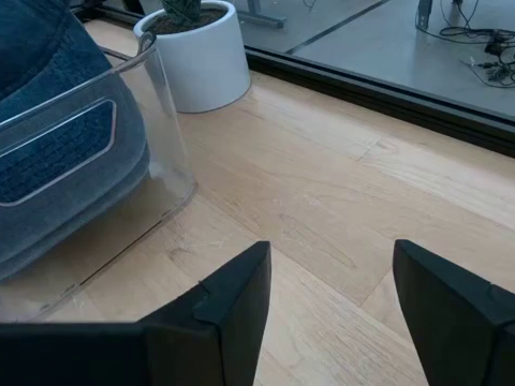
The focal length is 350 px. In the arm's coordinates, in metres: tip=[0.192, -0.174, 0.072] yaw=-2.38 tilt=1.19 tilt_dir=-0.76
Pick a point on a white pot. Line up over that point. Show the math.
White pot: at (203, 52)
Spot straight below the gripper: (342, 358)
Gap right in the picture ≈ -0.094 m
Gap up in the picture ≈ 0.239 m
Picture right, in the arm's axes = (cos(yaw), sin(yaw)) = (cos(-2.38), sin(-2.38)) = (-0.724, -0.690)
Picture up, in the arm's axes = (-sin(yaw), cos(yaw)) = (0.690, -0.724)
Move = gap right × picture right + gap up × picture up = -0.094 × (-0.724, -0.690) + 0.239 × (0.690, -0.724) = (0.233, -0.108) m
New position = tip + move = (0.192, -0.174) + (0.233, -0.108) = (0.425, -0.282) m
Length of the move = √(0.233² + (-0.108)²) = 0.257 m
Lined up before moving (within 0.02 m)? 0.257 ≥ 0.02, so no
